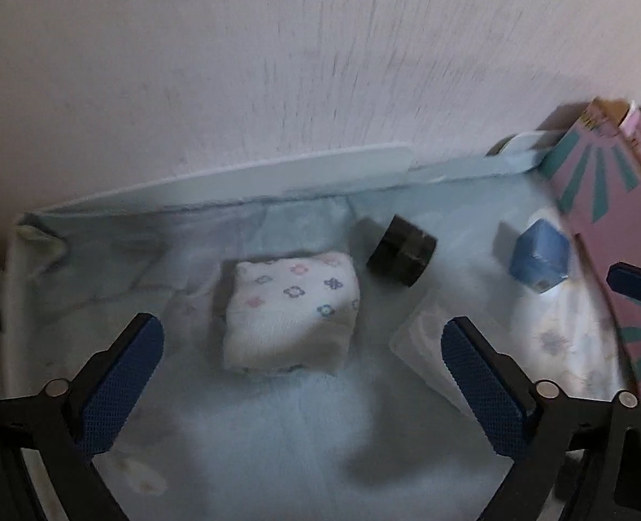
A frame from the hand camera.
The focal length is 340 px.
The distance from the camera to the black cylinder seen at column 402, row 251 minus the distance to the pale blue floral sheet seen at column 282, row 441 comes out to three centimetres.
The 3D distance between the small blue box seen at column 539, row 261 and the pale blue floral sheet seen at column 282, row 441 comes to twenty centimetres.
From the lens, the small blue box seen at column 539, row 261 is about twenty centimetres away.
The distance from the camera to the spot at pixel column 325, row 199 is twenty-three centimetres.
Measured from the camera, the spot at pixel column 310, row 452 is sixteen centimetres away.
